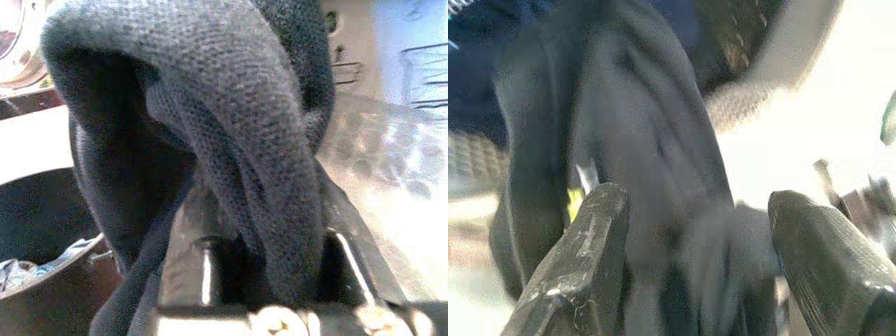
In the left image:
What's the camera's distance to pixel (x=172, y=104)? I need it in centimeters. 5.8 centimeters
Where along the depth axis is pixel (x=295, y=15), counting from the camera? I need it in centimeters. 6.2 centimeters
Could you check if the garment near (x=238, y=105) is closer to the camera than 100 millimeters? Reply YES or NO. YES
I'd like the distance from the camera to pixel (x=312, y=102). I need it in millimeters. 66 millimeters
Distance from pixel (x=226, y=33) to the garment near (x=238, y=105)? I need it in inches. 0.5 inches
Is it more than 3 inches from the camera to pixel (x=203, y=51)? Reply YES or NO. NO
